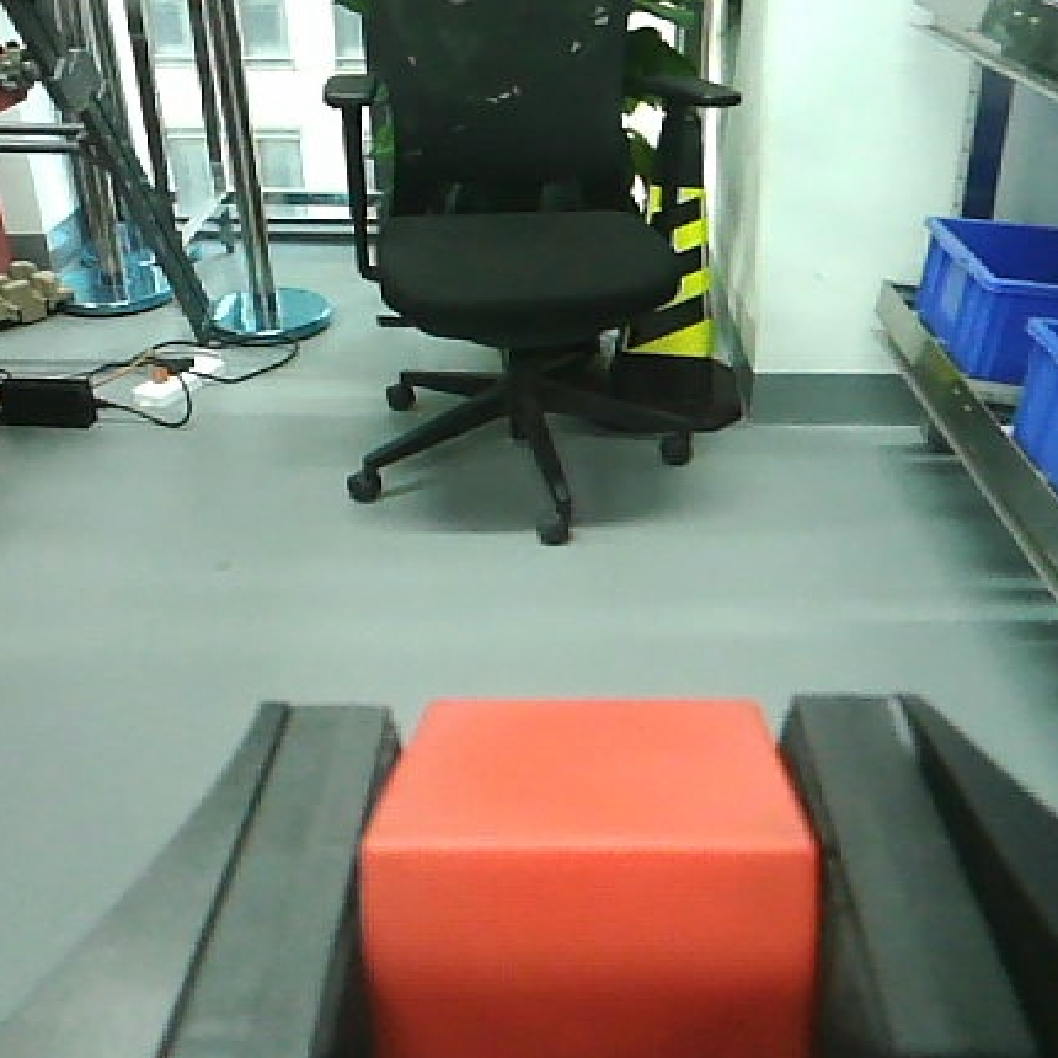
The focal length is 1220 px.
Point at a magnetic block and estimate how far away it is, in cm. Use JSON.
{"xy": [589, 872], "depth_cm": 8.5}
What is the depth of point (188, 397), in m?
2.468
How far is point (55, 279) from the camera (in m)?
2.941
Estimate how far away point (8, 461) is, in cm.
227.5
